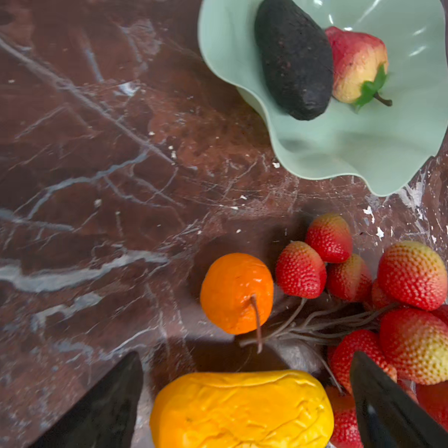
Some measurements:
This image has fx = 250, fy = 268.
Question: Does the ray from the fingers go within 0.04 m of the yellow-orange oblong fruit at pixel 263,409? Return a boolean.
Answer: False

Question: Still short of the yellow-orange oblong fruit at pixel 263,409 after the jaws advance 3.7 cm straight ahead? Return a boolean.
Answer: False

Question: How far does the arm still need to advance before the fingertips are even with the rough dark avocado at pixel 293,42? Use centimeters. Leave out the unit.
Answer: 15.3

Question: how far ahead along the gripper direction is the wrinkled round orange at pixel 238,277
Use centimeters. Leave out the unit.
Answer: 6.4

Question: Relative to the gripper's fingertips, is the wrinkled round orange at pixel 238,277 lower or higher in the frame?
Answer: Higher

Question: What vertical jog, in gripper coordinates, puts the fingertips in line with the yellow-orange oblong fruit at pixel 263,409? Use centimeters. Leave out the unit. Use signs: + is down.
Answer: 7.0

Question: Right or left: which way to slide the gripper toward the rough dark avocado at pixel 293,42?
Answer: right

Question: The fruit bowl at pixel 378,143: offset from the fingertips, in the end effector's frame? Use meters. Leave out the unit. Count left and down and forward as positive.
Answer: (-0.117, -0.047, 0.160)

